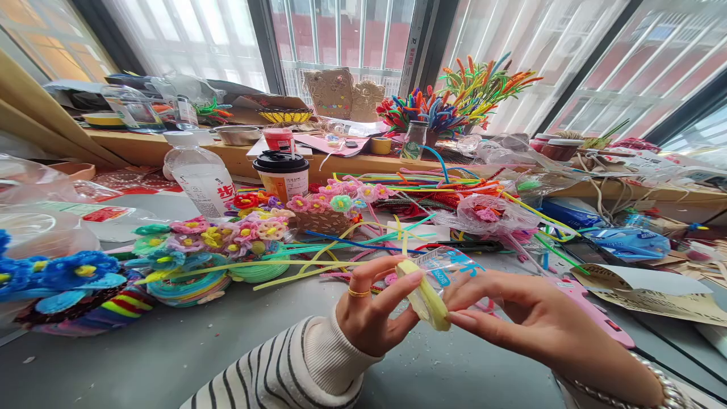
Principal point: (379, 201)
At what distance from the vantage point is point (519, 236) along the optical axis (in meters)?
0.372

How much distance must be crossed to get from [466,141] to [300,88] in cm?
88.8

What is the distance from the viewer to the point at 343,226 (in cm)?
33.6

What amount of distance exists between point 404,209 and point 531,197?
32.9 cm

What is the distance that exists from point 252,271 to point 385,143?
0.485 metres

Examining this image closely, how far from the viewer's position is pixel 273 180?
306 millimetres

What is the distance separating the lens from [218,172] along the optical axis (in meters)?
0.276

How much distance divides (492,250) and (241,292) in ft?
1.416

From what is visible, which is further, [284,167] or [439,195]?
[439,195]

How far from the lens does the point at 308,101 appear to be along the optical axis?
3.017ft

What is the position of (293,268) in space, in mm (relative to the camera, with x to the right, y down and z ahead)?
(-136, 141, 284)

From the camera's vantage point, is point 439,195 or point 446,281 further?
point 439,195

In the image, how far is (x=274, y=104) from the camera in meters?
0.748

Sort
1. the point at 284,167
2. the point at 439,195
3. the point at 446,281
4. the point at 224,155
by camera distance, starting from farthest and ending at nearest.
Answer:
the point at 224,155 → the point at 439,195 → the point at 284,167 → the point at 446,281

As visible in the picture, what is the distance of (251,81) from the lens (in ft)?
2.892

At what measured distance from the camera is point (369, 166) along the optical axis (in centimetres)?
47.1

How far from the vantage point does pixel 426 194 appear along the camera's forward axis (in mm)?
427

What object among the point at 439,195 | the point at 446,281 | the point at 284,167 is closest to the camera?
the point at 446,281

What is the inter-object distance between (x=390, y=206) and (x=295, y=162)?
271 mm

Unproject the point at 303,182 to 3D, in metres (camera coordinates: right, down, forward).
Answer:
(-0.142, -0.048, 0.338)

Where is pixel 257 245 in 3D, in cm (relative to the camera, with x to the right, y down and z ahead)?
(-16.0, 7.6, 23.5)

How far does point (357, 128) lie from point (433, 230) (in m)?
0.637
